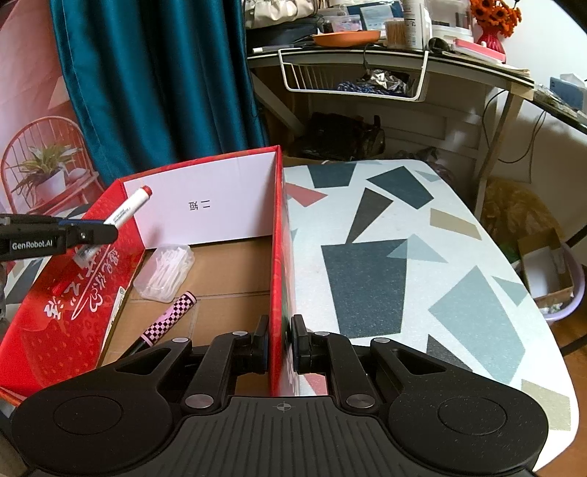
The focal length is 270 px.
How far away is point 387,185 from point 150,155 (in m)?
0.490

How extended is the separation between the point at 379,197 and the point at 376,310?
0.226 metres

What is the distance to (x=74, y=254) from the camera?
22.0 centimetres

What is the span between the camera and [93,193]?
0.941 metres

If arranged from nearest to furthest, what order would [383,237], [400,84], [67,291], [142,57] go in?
1. [67,291]
2. [383,237]
3. [142,57]
4. [400,84]

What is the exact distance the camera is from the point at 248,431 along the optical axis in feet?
0.154

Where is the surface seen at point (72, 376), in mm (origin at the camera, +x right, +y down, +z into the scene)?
(-203, 116, 190)

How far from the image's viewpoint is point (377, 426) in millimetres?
47

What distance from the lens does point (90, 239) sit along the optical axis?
19.1 centimetres

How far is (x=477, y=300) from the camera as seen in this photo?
0.251 meters

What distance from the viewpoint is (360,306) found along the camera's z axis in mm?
274

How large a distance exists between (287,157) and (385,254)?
657 mm

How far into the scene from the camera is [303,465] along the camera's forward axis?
3.9 cm

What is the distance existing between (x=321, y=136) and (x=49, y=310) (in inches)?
35.78

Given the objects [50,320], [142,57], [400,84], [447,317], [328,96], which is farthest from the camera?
[328,96]

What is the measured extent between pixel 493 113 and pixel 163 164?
41.86 inches

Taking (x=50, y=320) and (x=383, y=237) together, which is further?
(x=383, y=237)

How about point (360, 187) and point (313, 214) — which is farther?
point (360, 187)

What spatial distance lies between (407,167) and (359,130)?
463 mm

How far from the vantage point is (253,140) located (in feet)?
2.291

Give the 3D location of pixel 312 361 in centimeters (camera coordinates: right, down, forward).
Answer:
(1.1, 3.7, 9.2)

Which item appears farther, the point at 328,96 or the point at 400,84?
the point at 328,96

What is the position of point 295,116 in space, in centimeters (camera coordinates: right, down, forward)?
(5.5, -52.0, 92.7)
